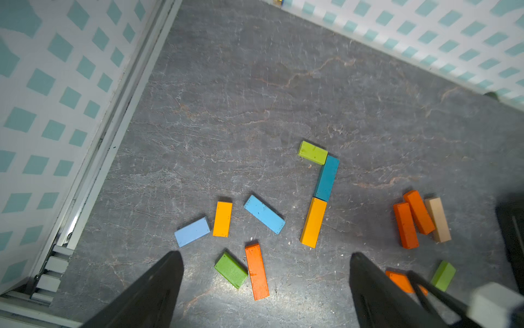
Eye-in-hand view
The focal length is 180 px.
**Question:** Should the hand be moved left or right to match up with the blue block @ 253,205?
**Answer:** left

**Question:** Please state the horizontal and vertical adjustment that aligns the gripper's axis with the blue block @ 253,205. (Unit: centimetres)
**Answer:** 2.1 centimetres left, 15.3 centimetres down

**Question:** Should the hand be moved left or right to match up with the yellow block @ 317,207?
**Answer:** right

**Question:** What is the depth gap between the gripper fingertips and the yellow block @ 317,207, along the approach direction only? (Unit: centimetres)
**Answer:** about 23.5 centimetres

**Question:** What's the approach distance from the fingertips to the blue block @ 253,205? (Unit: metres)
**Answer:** about 0.223 metres

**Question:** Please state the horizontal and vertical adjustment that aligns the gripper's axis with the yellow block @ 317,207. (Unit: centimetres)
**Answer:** 11.1 centimetres right, 16.9 centimetres down

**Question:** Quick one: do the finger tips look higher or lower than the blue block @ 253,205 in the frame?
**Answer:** lower

